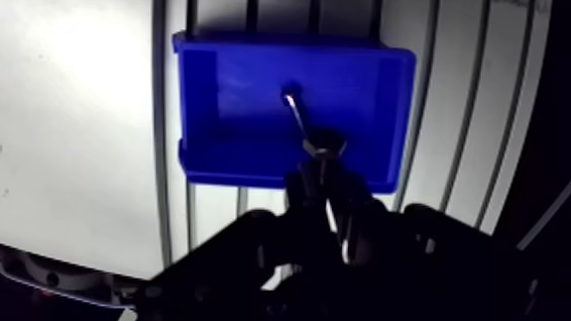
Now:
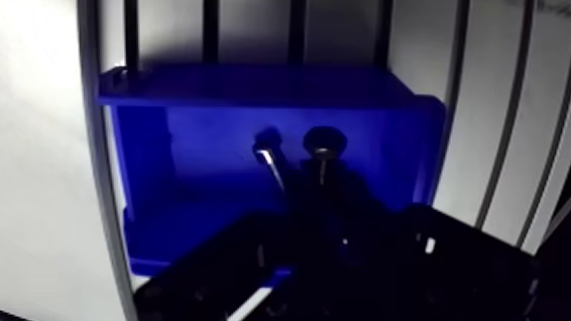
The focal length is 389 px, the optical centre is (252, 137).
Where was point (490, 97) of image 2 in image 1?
[458, 64]
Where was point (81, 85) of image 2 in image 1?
[150, 44]
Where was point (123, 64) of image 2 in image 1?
[184, 29]
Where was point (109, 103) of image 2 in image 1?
[190, 47]
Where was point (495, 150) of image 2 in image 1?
[464, 106]
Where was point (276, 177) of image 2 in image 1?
[297, 117]
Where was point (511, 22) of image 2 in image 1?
[473, 8]
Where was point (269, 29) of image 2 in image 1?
[295, 9]
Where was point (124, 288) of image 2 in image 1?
[163, 221]
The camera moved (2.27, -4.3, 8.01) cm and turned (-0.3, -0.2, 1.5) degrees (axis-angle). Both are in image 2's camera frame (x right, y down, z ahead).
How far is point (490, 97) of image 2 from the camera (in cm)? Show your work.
Match in image 1: (458, 64)
Lens distortion: too large to triangulate
Depth by eye ≈ 21.5 cm
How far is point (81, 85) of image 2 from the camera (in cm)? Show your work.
Match in image 1: (150, 44)
Lens distortion: too large to triangulate
Depth by eye ≈ 22.5 cm
